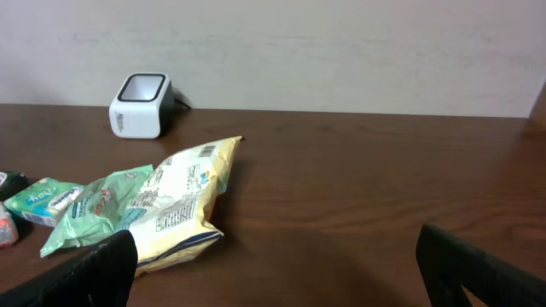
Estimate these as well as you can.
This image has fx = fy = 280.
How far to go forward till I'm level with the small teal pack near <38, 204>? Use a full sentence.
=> The remaining forward travel before the fingers are even with the small teal pack near <38, 204> is 18.1 centimeters.
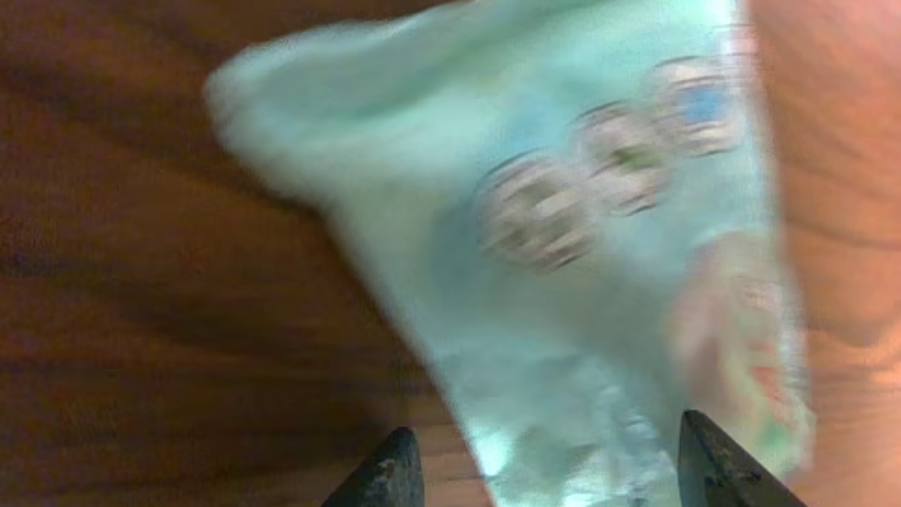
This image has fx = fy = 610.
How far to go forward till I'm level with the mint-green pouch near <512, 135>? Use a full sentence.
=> The remaining forward travel before the fingers are even with the mint-green pouch near <512, 135> is 2.8 centimeters.
